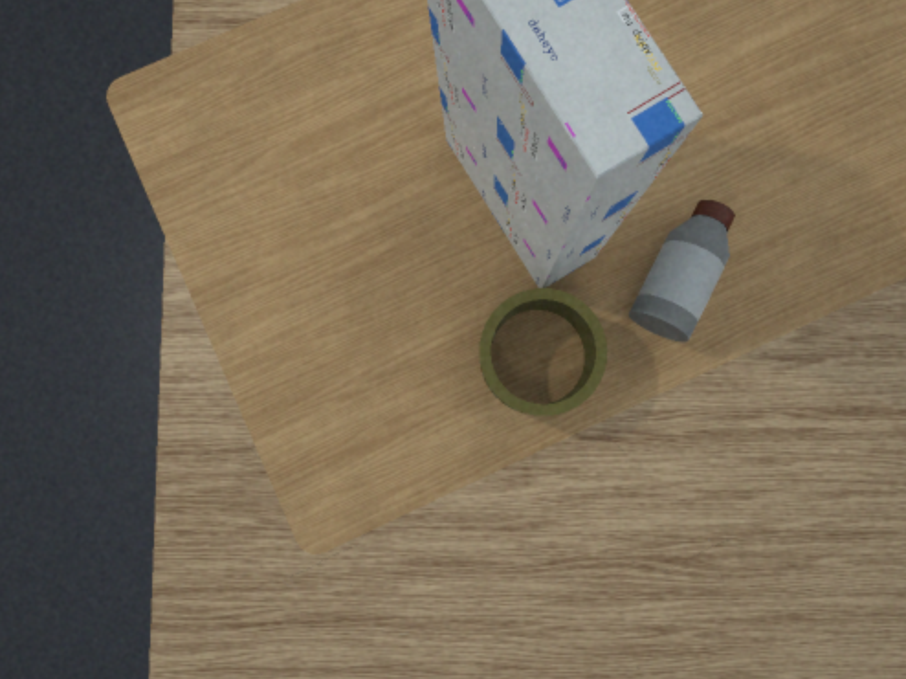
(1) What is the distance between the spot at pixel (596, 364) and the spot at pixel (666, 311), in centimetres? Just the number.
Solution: 6
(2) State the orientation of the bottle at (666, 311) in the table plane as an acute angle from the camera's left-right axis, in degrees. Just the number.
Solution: 62
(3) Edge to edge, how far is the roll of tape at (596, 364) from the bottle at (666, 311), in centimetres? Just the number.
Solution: 3
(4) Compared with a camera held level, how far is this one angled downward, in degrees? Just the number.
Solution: 83
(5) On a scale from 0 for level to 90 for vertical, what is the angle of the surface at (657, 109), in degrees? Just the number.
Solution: 0
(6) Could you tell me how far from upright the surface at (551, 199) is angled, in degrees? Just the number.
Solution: 0
